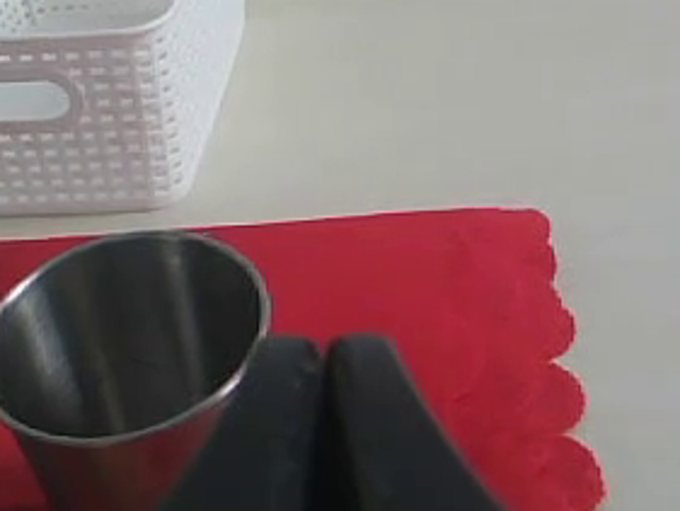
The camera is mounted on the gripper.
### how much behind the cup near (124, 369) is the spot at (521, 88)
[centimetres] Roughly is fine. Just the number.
20

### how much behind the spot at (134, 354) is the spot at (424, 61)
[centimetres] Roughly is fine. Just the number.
23

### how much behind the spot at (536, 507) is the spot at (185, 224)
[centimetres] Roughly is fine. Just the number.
13

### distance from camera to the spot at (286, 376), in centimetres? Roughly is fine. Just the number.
11

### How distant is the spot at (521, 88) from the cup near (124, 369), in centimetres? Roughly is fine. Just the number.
27

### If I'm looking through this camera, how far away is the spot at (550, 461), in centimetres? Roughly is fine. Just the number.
38

